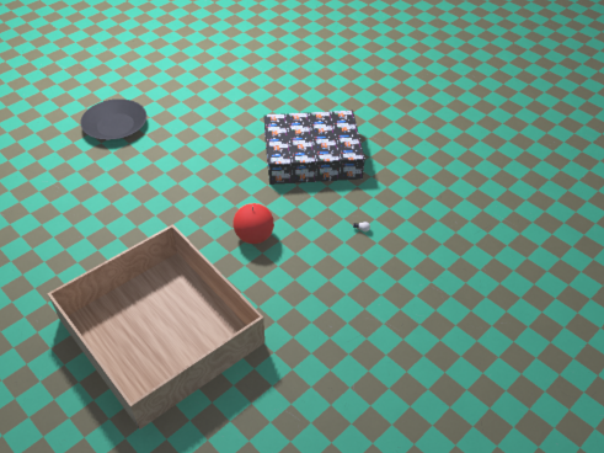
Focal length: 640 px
Of the two, the plate located at (113, 118) and the bin located at (158, 323), which is closest to the camera? Reply in plain English.
Should be the bin.
Of the two, the box located at (313, 147) and the spot at (391, 9), which is closest to the camera? Reply in plain English.
Should be the box located at (313, 147).
Of the two, the spot at (239, 213) and the spot at (212, 163), which is closest to the camera? Reply in plain English.
Should be the spot at (239, 213).
Of the two, the spot at (118, 380) and the spot at (164, 249), which is closest to the camera? Reply in plain English.
Should be the spot at (118, 380).
Of the two, the spot at (439, 159) and the spot at (153, 266), which is closest to the camera? Reply in plain English.
Should be the spot at (153, 266).
Give an estimate of the distance between the plate located at (113, 118) and the spot at (239, 213). (Unit: metres) No need to be exact. Reply in plain English.
Somewhere around 0.5 metres.
